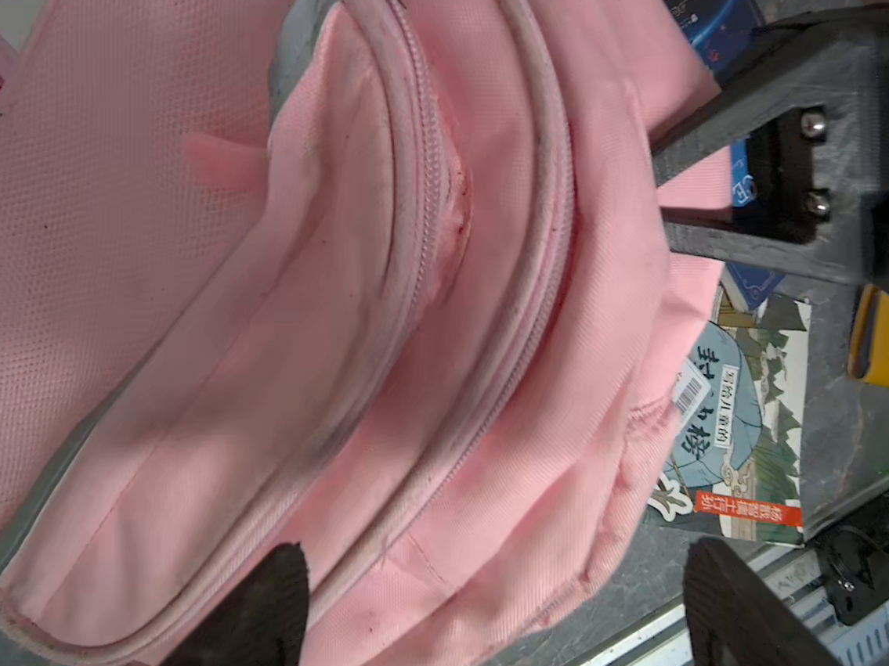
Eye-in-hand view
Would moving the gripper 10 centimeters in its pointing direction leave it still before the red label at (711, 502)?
yes
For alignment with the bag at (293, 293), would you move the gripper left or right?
left
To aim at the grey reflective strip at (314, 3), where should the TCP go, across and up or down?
4.1 centimeters left, 8.7 centimeters up
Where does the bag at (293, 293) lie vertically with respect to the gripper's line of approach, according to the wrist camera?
2.6 centimeters up
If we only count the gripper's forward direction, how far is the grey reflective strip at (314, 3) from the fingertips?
7.5 centimeters
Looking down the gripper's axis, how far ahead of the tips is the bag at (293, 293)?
5.5 centimeters
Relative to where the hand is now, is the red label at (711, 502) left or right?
right
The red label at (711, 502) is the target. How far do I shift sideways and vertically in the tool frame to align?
15.8 centimeters right, 21.7 centimeters down
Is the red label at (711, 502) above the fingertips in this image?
yes
